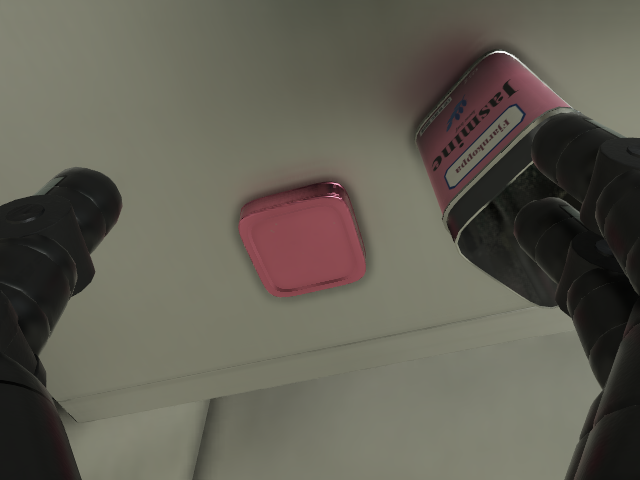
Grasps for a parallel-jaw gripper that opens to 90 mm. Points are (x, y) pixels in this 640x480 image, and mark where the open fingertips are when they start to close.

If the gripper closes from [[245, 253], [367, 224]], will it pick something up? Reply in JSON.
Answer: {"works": true}

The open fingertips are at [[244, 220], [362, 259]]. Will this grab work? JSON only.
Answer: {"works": false, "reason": "finger_hits_object"}

